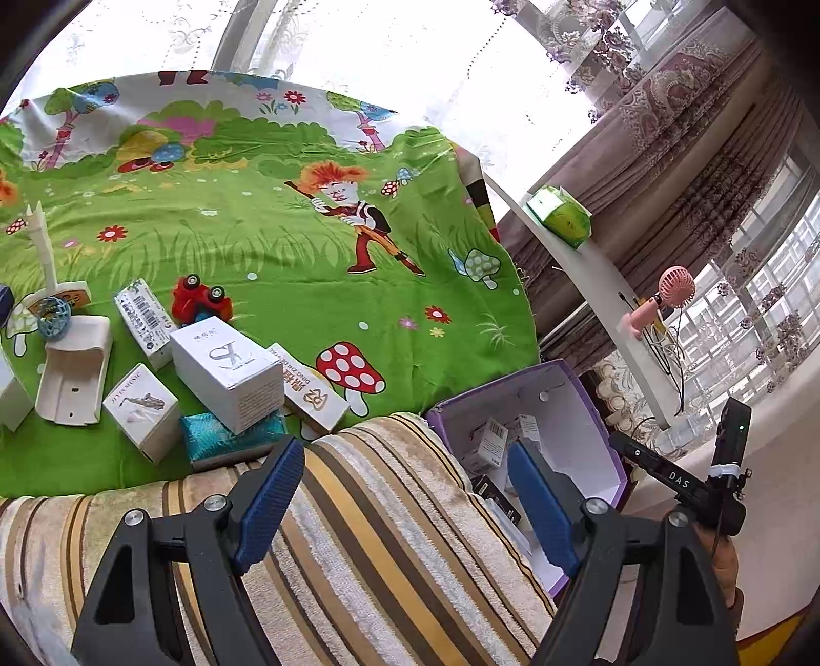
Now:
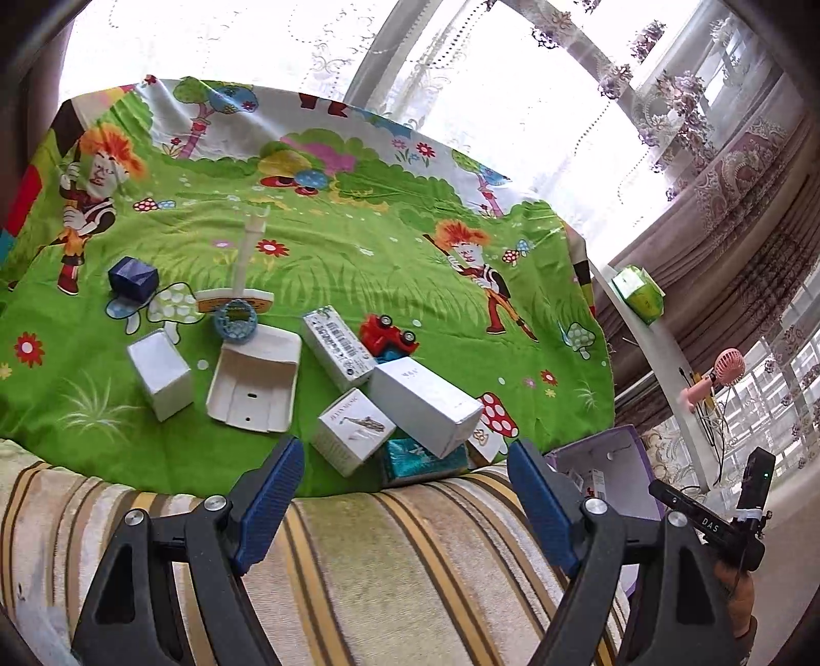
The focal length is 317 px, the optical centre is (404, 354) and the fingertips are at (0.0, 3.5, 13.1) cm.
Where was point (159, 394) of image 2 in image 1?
out of view
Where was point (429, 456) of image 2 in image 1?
[228, 432]
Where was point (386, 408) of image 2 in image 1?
[187, 380]
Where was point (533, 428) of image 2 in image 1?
[408, 378]
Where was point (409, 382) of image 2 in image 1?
[197, 346]
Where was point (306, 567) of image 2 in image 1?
[74, 565]
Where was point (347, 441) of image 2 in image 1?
[125, 425]
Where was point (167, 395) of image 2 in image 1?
[3, 405]
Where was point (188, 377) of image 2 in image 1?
[17, 383]
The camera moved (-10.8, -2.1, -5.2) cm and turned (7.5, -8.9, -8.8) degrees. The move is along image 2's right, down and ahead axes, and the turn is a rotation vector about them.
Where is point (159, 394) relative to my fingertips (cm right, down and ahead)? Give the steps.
In image 1: out of view, so can't triangulate
Depth by eye ~ 15.1 cm
Right of the camera ~ -15.2 cm
Down from the camera ~ 2.5 cm
Offset = (right, down, depth) - fingertips = (-15.2, 2.5, 15.1) - (0.0, 3.5, 13.1) = (-15.2, -1.0, 2.0) cm
Would the fingertips close on that exact spot? no
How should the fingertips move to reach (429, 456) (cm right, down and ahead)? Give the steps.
In image 1: (228, 432)
Lens distortion: too large to triangulate
Depth by eye ~ 23.0 cm
Right of the camera ~ 1.9 cm
Down from the camera ~ 7.8 cm
Offset = (right, down, depth) - fingertips = (1.9, 7.8, 23.0) - (0.0, 3.5, 13.1) = (1.9, 4.3, 9.9) cm
Would the fingertips close on that exact spot? no
